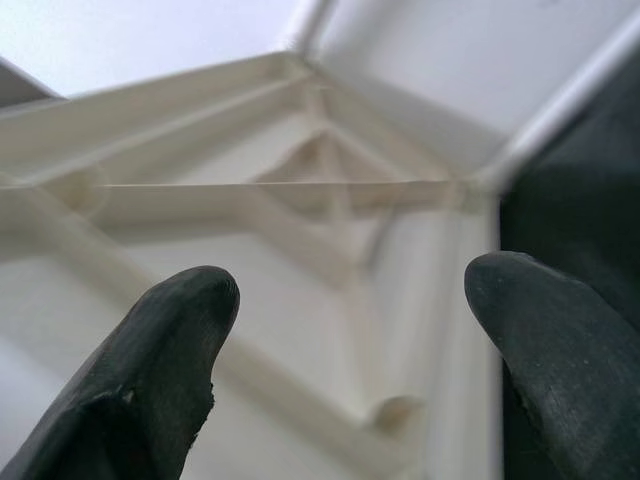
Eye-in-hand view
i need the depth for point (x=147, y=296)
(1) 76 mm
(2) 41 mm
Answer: (1) 76 mm
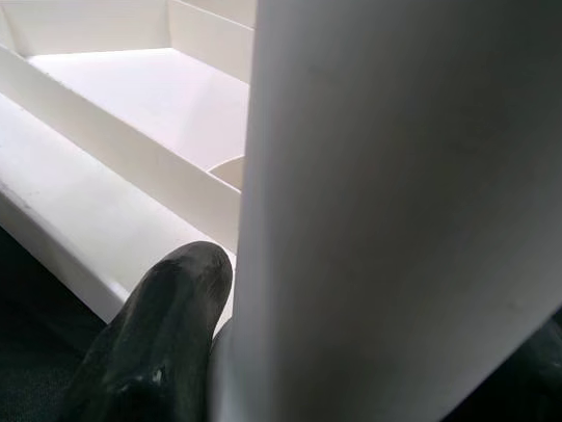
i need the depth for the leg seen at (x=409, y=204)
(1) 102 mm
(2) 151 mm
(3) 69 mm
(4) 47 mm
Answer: (4) 47 mm
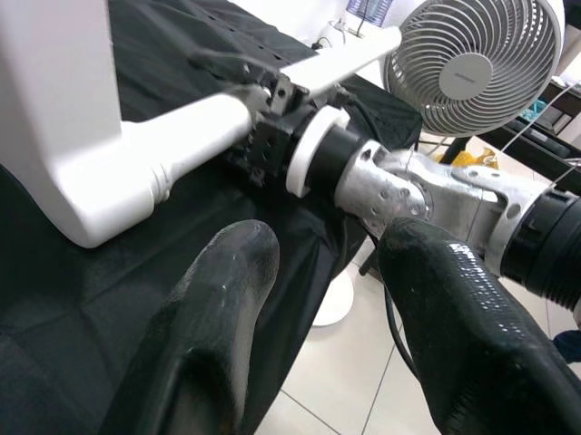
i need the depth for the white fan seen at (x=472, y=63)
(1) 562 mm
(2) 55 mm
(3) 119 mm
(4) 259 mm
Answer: (1) 562 mm
